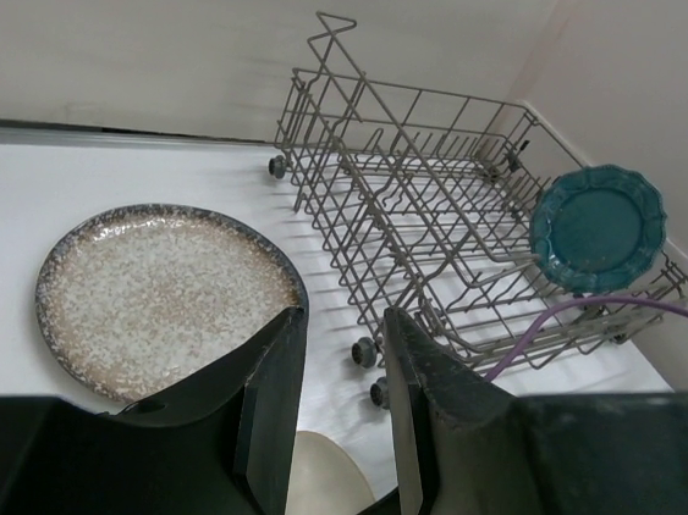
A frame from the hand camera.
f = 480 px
Query: What depth would a depth sensor at the camera report for pixel (204, 46)? Use inches.
Result: 26.2
Query: What depth would a depth sensor at the camera report for pixel (363, 44)? Use inches.
Result: 30.2
Query: What depth would a depth sensor at the camera report for pixel (383, 197)? Use inches.
Result: 31.4
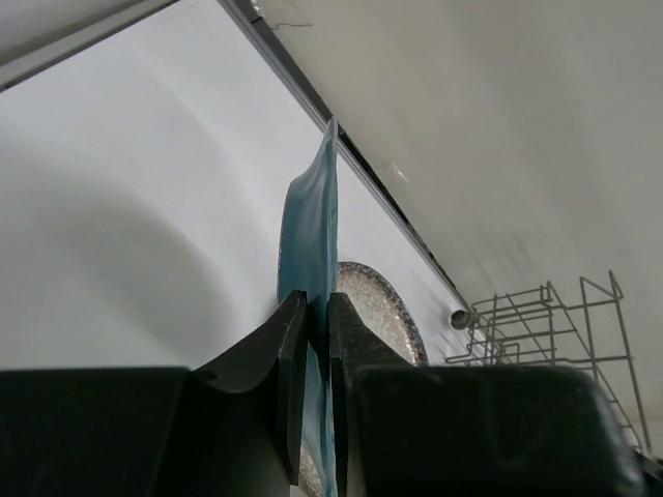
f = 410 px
Query: What depth would a depth sensor at the camera report for pixel (521, 310)? Use inches.
Result: 30.0
Query: What depth would a depth sensor at the camera report for pixel (484, 183)? Use inches.
Result: 24.0
Query: What depth would a depth sensor at the camera report for pixel (47, 450)? Use inches.
Result: 1.2
